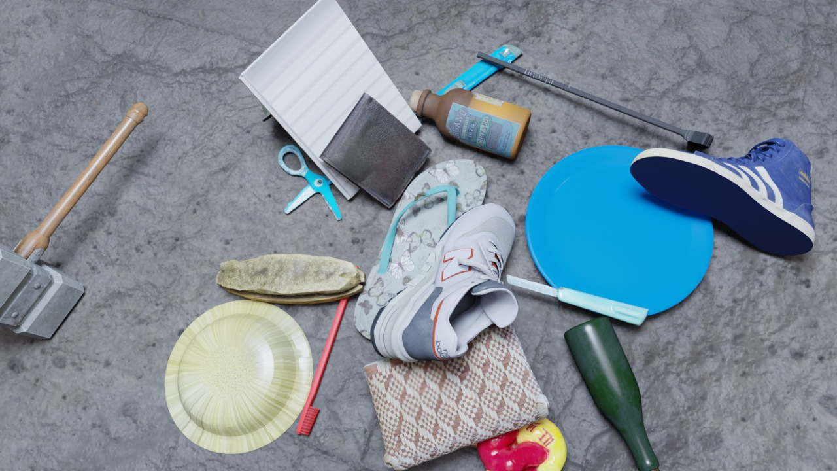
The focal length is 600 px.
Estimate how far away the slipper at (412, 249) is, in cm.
74.9
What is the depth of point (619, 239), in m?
0.734
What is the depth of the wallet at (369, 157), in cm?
76.0
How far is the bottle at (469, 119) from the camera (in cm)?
79.1
